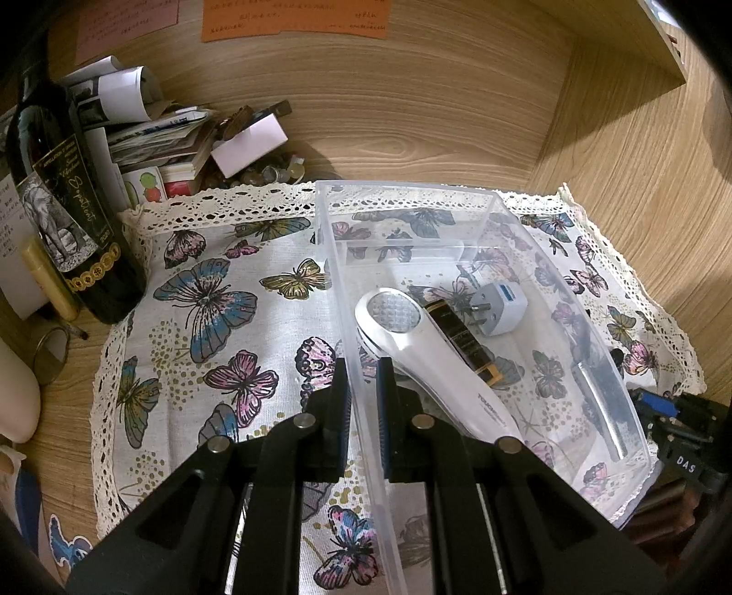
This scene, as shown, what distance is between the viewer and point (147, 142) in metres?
0.148

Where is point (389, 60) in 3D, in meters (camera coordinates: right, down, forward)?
(0.028, -0.281, 0.248)

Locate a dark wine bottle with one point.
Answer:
(68, 219)

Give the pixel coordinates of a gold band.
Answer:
(489, 374)

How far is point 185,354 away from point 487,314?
230 millimetres

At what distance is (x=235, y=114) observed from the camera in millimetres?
206

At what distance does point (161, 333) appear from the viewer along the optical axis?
0.570 feet

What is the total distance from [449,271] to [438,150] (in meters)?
0.218

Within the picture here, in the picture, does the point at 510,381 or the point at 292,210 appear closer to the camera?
the point at 510,381

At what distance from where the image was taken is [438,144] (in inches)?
13.99

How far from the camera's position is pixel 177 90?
19.7 cm

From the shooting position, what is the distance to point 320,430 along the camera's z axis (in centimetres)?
7.6

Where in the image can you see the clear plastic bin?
(481,201)

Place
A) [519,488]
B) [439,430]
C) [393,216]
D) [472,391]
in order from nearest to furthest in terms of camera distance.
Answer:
[519,488] < [439,430] < [472,391] < [393,216]

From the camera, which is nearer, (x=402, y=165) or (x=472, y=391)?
(x=472, y=391)

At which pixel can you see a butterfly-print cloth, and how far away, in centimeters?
[214,311], 19.2 centimeters

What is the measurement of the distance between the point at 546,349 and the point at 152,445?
0.314 m

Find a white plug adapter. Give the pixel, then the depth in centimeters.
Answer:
[501,309], 19.1 centimeters

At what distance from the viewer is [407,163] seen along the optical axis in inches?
14.52

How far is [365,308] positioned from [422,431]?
106 mm

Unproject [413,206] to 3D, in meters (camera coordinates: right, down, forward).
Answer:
(0.039, -0.074, 0.222)

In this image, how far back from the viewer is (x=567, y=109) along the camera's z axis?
297mm
